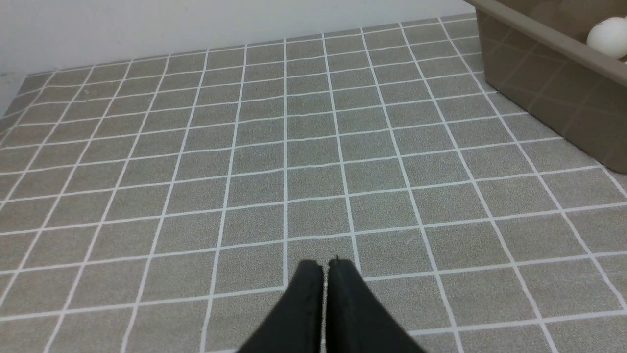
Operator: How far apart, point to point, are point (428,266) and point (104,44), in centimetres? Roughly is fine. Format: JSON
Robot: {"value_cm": 47}
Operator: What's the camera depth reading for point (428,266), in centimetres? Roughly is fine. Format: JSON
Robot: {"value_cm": 28}
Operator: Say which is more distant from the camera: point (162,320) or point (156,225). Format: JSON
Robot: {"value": "point (156,225)"}
